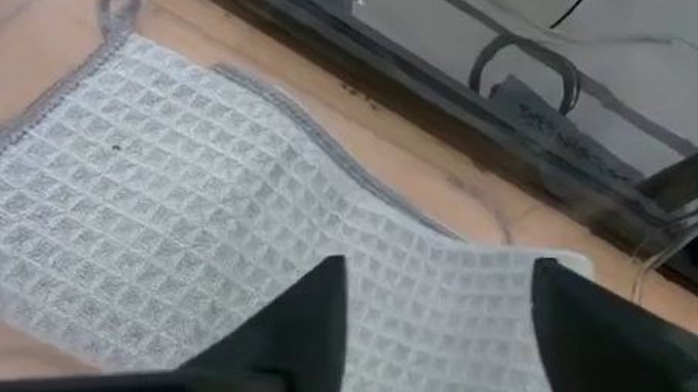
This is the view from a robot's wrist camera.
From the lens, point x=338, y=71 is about 231 mm away.
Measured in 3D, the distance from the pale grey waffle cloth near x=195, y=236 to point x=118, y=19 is 98 mm.
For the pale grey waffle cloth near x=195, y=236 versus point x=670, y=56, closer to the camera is the pale grey waffle cloth near x=195, y=236.
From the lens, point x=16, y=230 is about 175 mm away.
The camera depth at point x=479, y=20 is 1519 mm.
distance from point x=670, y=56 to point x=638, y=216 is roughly 1941 mm
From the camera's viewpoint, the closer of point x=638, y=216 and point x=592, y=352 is point x=592, y=352.
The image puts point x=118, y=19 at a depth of 214 mm.
